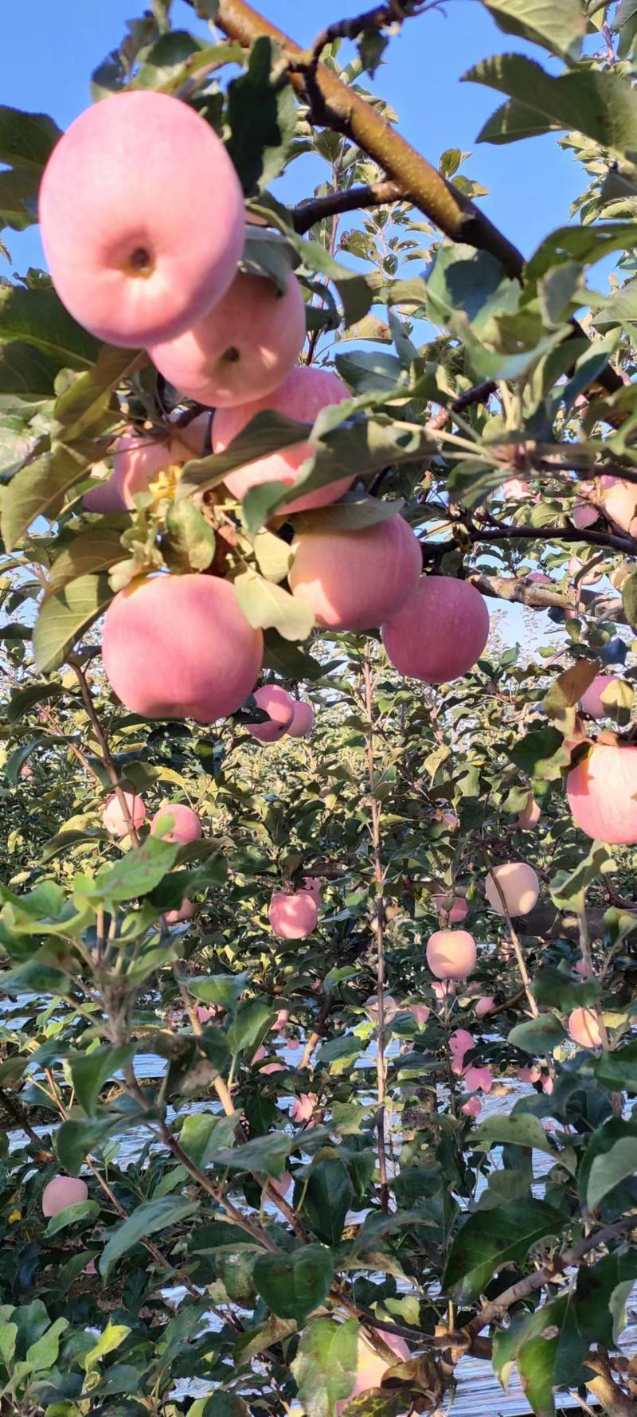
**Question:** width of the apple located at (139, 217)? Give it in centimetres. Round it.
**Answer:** Best guess: 9 cm.

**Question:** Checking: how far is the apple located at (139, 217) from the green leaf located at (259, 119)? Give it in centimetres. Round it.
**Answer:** approx 7 cm

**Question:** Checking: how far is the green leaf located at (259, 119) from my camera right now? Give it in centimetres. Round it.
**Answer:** I'd estimate 47 cm.

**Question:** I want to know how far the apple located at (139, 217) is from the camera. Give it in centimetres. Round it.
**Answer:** 44 cm from the camera.

